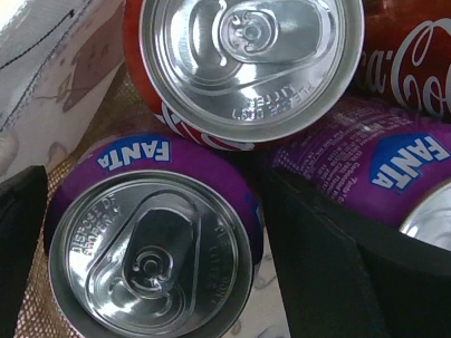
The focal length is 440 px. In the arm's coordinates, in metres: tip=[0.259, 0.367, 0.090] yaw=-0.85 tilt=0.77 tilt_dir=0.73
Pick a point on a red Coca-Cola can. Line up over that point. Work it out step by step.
Red Coca-Cola can: pixel (441, 42)
Where the gripper would land: (154, 173)
Gap right in the picture ≈ 0.079 m
Gap up in the picture ≈ 0.044 m
Picture right, in the arm's axes = (cos(yaw), sin(yaw)) = (cos(-0.85), sin(-0.85)) = (0.660, -0.751)
Picture up, in the arm's axes = (-sin(yaw), cos(yaw)) = (0.751, 0.660)
Move = gap right * picture right + gap up * picture up = 0.079 * (0.660, -0.751) + 0.044 * (0.751, 0.660) = (0.085, -0.030) m
Target = tip + move = (0.259, 0.367) + (0.085, -0.030) = (0.344, 0.337) m
Length of the move = sqrt(0.085^2 + (-0.030)^2) = 0.090 m
Lined up to begin with (within 0.02 m)? 0.090 >= 0.02, so no
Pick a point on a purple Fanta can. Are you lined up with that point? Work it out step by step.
Purple Fanta can: pixel (154, 239)
Where the gripper would land: (154, 173)
Gap right in the picture ≈ 0.001 m
Gap up in the picture ≈ -0.006 m
Picture right, in the arm's axes = (cos(yaw), sin(yaw)) = (cos(-0.85), sin(-0.85)) = (0.660, -0.751)
Picture up, in the arm's axes = (-sin(yaw), cos(yaw)) = (0.751, 0.660)
Move = gap right * picture right + gap up * picture up = 0.001 * (0.660, -0.751) + (-0.006) * (0.751, 0.660) = (-0.004, -0.005) m
Target = tip + move = (0.259, 0.367) + (-0.004, -0.005) = (0.255, 0.362) m
Length of the move = sqrt((-0.004)^2 + (-0.005)^2) = 0.006 m
Lined up (within 0.02 m)? 0.006 < 0.02, so yes
